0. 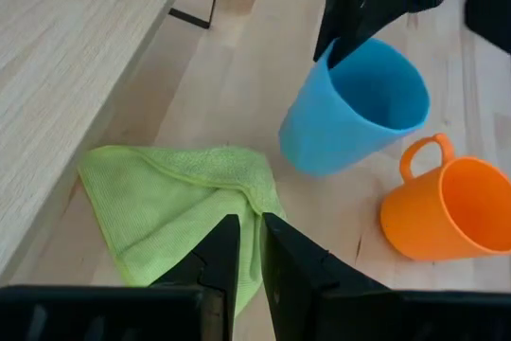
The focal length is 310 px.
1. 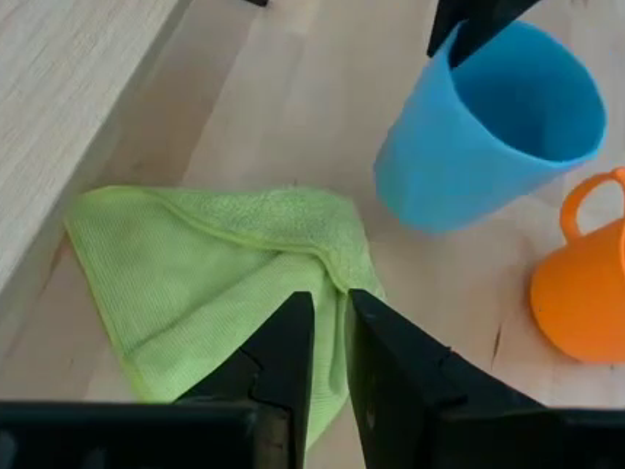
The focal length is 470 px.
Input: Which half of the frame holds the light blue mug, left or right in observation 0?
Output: right
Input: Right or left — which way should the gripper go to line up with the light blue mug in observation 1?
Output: right
